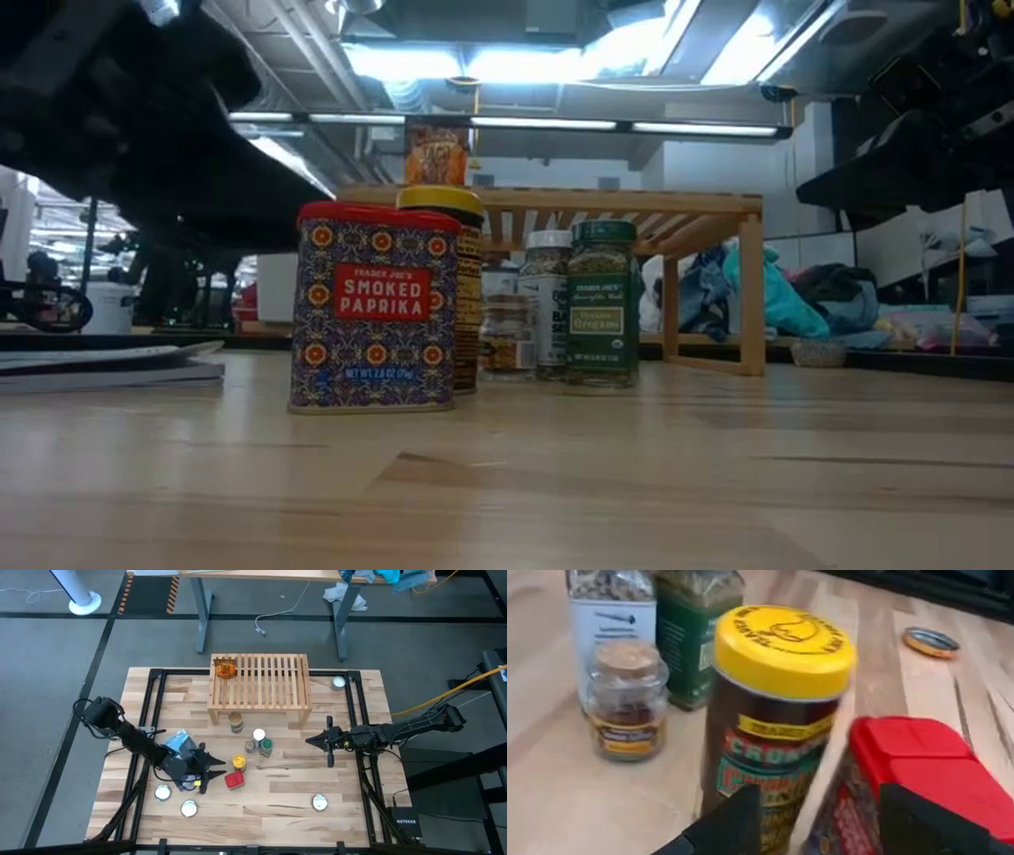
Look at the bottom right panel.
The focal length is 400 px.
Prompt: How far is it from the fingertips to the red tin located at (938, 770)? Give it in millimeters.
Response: 55

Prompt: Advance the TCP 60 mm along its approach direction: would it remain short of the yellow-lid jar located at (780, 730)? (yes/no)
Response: No

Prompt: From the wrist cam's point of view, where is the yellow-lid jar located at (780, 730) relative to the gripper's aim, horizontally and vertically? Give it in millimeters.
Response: 8 left; 9 up

